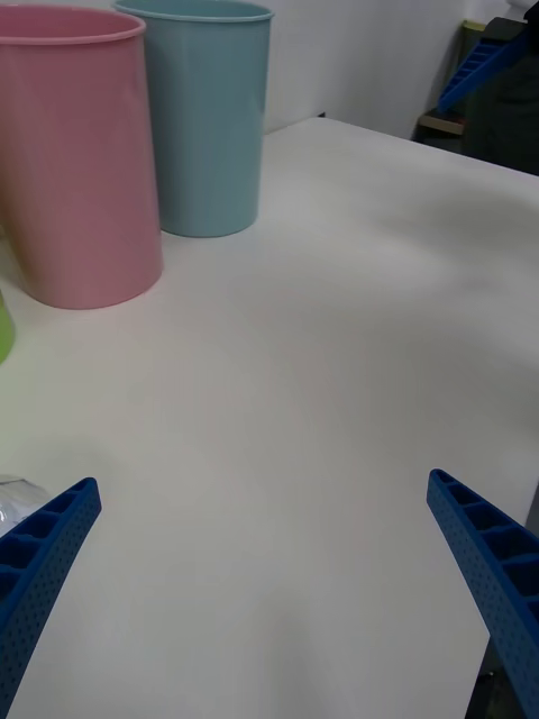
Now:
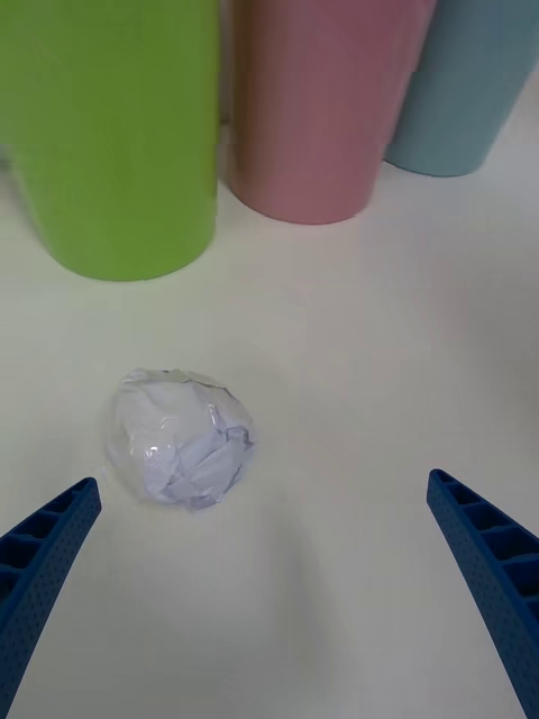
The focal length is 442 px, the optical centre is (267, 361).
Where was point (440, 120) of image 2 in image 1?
[201, 192]
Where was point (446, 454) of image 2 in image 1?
[258, 470]
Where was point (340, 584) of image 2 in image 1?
[177, 623]
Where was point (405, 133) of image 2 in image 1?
[178, 207]
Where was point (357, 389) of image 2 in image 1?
[170, 439]
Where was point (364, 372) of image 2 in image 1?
[175, 422]
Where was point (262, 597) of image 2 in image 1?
[100, 668]
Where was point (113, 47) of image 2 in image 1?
out of view
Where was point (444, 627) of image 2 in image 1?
[277, 623]
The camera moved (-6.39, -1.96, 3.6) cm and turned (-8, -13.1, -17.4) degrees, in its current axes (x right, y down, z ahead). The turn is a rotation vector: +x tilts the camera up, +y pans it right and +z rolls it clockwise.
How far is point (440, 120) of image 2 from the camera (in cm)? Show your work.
In image 1: (201, 192)
Lens distortion: small
With the camera's turn undone = (201, 192) rotated by (8, 13.1, 17.4) degrees = (368, 119)
Shift in x = 368 - 440 = -72 px
Pixels from centre = 368 - 267 = 101 px
Depth = (focal length * move right - pixels from centre * move ahead) / shift = (442 * (-6.39) - 101 * 3.6) / (-72) = (-2824.38 - 363.6) / (-72) = -3187.98 / (-72) = 44.3 cm
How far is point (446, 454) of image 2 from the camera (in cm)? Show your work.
In image 1: (258, 470)
Lens distortion: small
With the camera's turn undone = (258, 470) rotated by (8, 13.1, 17.4) degrees = (335, 416)
Shift in x = 335 - 446 = -111 px
Pixels from centre = 335 - 267 = 68 px
Depth = (focal length * move right - pixels from centre * move ahead) / shift = (442 * (-6.39) - 68 * 3.6) / (-111) = (-2824.38 - 244.8) / (-111) = -3069.18 / (-111) = 27.7 cm
